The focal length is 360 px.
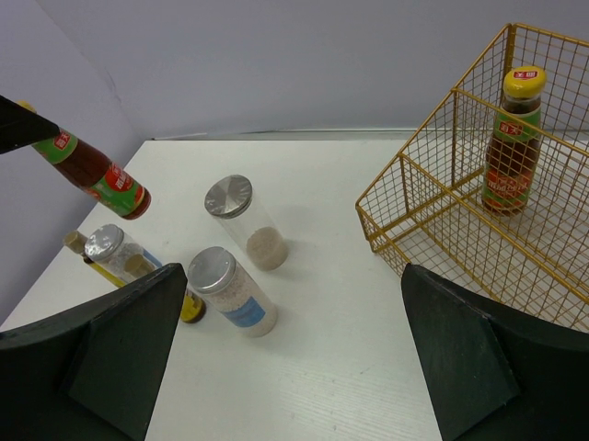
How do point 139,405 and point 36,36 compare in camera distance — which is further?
point 36,36

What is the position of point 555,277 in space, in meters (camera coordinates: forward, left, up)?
(0.291, -0.215, -0.048)

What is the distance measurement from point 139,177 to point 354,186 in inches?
21.03

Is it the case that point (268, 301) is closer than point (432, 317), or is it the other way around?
point (432, 317)

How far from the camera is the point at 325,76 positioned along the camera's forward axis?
25.59 inches

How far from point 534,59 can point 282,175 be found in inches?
16.66

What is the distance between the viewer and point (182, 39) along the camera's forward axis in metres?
0.698

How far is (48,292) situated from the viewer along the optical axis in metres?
0.717

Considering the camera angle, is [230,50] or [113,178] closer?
[113,178]

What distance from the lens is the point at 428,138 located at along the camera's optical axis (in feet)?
2.061

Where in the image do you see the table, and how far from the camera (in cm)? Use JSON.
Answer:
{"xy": [350, 367], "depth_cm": 43.8}

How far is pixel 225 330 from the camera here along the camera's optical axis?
20.86 inches

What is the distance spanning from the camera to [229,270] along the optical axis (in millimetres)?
405

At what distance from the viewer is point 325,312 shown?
0.494 m

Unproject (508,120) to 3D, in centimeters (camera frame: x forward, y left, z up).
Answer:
(34.8, -21.0, 9.5)

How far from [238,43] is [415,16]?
31.2 centimetres

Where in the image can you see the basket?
[414,175]

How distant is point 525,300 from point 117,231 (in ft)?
1.754

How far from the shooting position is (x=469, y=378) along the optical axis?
0.089 m
